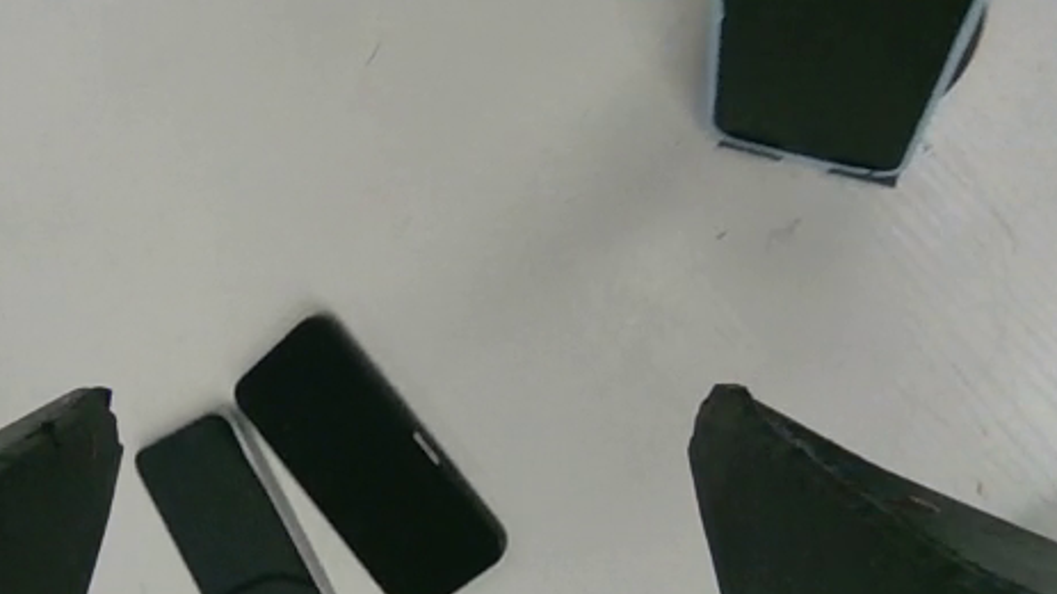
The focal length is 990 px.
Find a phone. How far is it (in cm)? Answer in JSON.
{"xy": [368, 464], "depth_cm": 47.9}
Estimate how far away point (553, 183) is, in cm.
43.9
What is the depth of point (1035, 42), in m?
0.362
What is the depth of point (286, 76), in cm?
48.1
